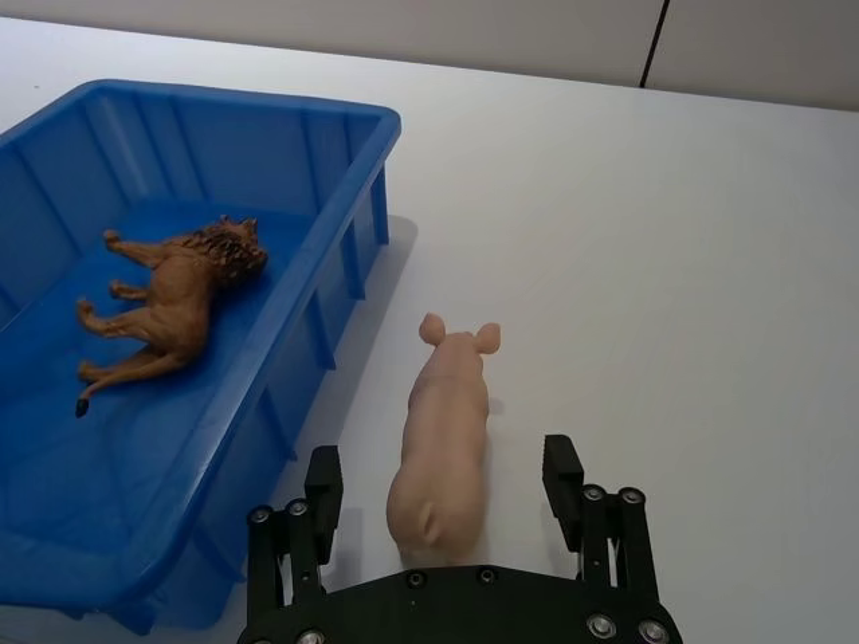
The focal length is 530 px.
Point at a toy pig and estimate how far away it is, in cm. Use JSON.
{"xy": [443, 428], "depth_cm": 16.6}
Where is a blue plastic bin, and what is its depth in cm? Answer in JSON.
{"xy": [230, 103], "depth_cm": 27.5}
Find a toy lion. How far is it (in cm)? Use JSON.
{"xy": [175, 289], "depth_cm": 23.5}
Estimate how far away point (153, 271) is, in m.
0.24
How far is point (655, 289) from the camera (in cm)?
28.4
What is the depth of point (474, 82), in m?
0.46
